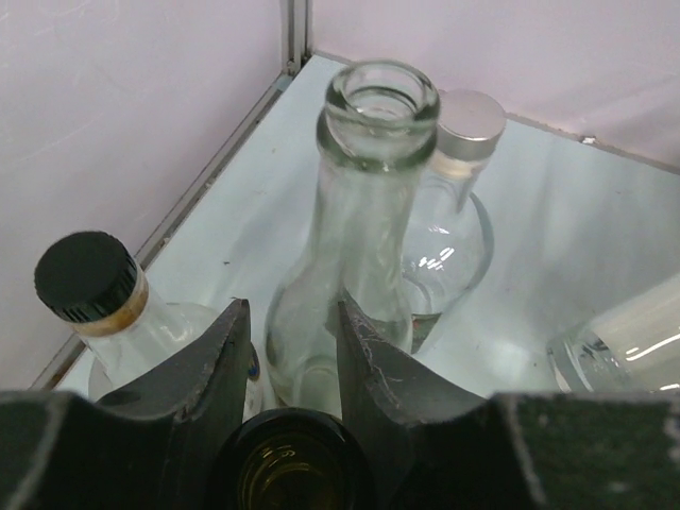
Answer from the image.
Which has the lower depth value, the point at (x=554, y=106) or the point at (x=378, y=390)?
the point at (x=378, y=390)

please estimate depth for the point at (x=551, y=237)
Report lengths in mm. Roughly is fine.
about 470 millimeters

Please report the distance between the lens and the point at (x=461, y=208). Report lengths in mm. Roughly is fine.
about 263 millimeters

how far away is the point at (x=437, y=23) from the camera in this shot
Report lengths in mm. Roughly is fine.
about 526 millimeters

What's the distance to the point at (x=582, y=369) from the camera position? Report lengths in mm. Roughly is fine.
about 323 millimeters

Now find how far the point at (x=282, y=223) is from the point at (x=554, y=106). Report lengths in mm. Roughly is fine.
about 350 millimeters

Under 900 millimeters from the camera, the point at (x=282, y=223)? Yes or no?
yes

